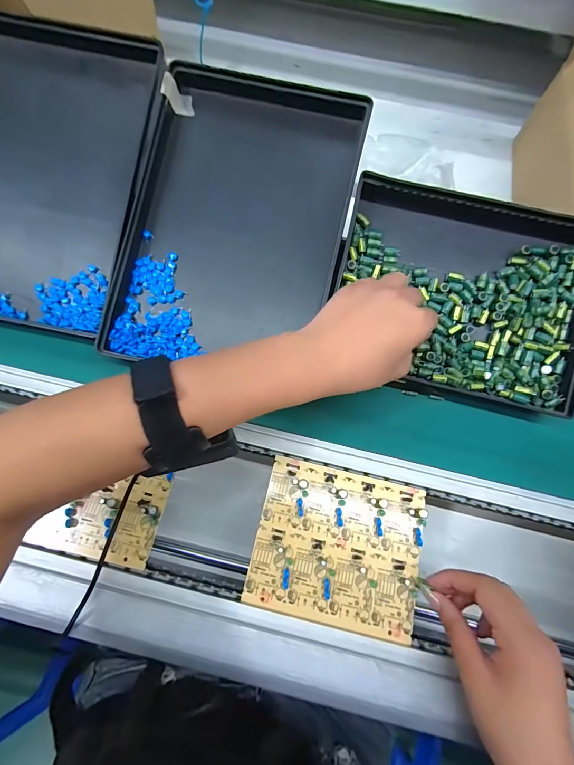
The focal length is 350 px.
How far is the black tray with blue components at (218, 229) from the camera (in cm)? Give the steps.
Opposite edges: (247, 75), (181, 358)
Real size: about 27.5 cm
Size in the image = sqrt((247 - 181)^2 + (358 - 75)^2) = 291 px
Depth = focal length * real size / size in the image = 350 * 27.5 / 291 = 33.1 cm
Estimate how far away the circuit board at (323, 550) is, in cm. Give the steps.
Opposite edges: (255, 533), (418, 572)
Real size: about 14.1 cm
Size in the image = sqrt((418 - 255)^2 + (572 - 533)^2) = 168 px
Depth = focal length * real size / size in the image = 350 * 14.1 / 168 = 29.4 cm
